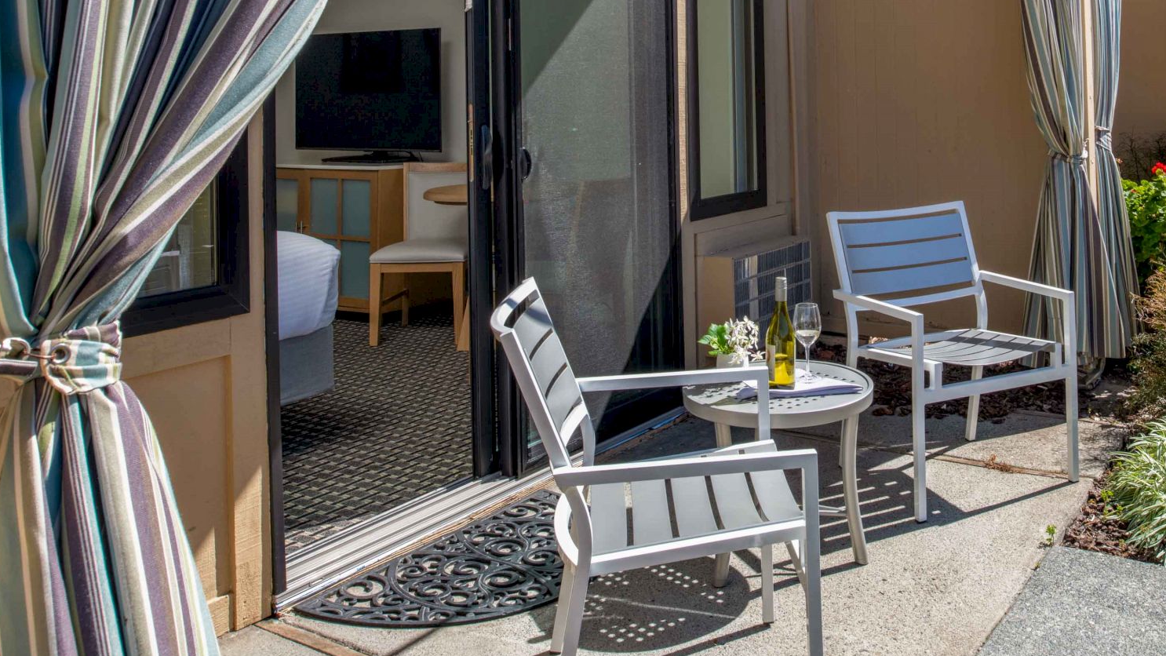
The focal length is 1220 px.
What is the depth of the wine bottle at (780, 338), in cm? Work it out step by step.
Opposite edges: (780, 276), (780, 388)
Physical size ≈ 33.3 cm
Apparent size = 388 - 276 = 112 px
Distance from the camera = focal length * physical size / apparent size = 1220 * 33.3 / 112 = 362.7 cm
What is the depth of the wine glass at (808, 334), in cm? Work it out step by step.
Opposite edges: (799, 302), (809, 358)
Physical size ≈ 17.0 cm
Apparent size = sqrt((809 - 799)^2 + (358 - 302)^2) = 57 px
Distance from the camera = focal length * physical size / apparent size = 1220 * 17.0 / 57 = 363.9 cm
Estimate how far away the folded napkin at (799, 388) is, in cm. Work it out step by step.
Opposite edges: (734, 393), (862, 387)
Physical size ≈ 38.4 cm
Apparent size = sqrt((862 - 734)^2 + (393 - 387)^2) = 128 px
Distance from the camera = focal length * physical size / apparent size = 1220 * 38.4 / 128 = 366.0 cm
